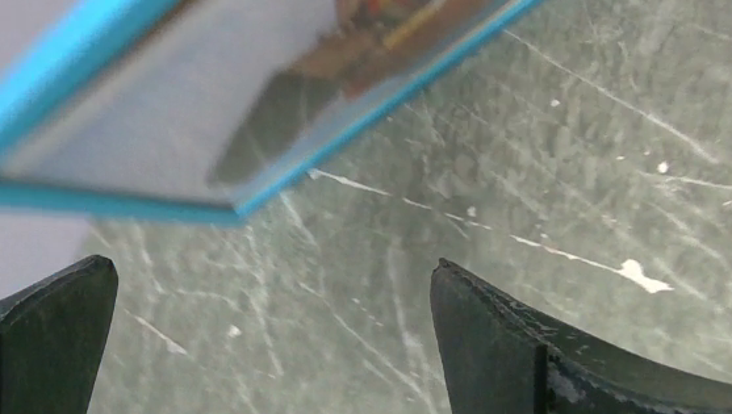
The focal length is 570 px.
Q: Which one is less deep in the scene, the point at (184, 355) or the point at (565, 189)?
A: The point at (565, 189).
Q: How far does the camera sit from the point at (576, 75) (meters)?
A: Approximately 0.489m.
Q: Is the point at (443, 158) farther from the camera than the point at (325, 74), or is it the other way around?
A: The point at (443, 158).
